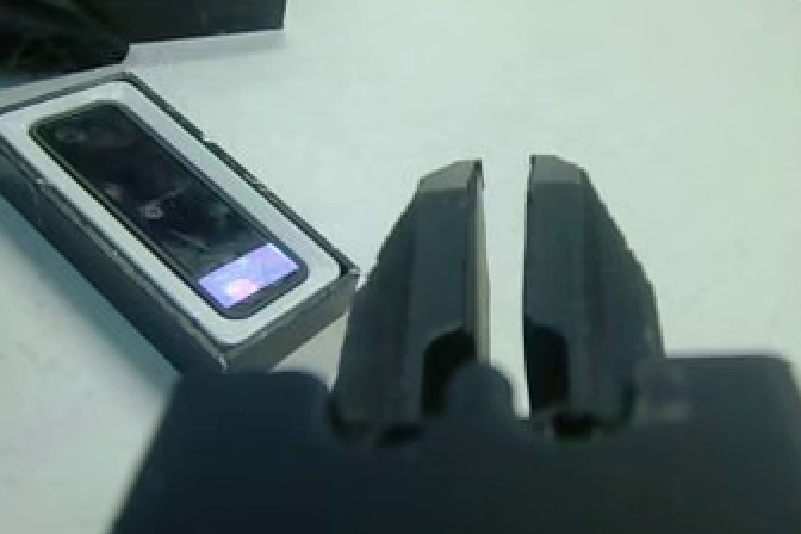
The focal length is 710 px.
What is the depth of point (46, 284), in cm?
19.1
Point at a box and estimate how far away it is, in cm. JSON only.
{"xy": [82, 206], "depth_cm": 18.7}
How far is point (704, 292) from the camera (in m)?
0.284
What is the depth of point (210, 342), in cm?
17.4
